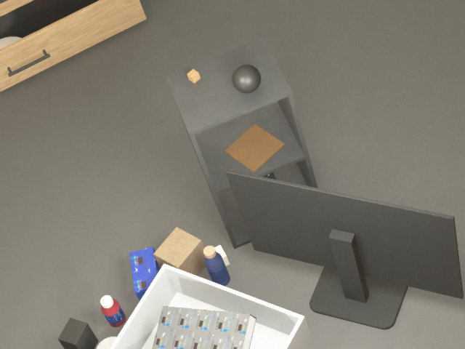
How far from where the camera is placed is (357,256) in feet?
8.77

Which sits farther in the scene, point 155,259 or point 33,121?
point 33,121

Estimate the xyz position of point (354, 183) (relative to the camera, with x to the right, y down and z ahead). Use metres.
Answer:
(0.322, 0.024, 3.055)

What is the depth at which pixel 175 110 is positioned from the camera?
3.35 metres

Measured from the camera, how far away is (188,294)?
2.94 m

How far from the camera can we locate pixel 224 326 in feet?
8.77

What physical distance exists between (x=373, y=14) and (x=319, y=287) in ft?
3.10

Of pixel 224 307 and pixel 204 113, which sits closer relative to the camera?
pixel 204 113

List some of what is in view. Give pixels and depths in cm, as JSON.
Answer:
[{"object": "box", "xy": [78, 336], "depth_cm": 284.3}]

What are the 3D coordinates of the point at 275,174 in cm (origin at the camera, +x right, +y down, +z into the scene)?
(11.7, 0.1, 311.6)

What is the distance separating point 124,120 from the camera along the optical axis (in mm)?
3372

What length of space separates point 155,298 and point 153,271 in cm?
8.3

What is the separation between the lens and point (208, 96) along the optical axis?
269.0cm

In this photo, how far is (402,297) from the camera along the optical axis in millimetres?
2806

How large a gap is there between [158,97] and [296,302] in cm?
84.6

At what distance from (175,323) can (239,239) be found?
14.26 inches

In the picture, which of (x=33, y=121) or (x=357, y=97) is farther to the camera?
(x=33, y=121)

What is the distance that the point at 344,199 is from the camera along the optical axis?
2.52 metres
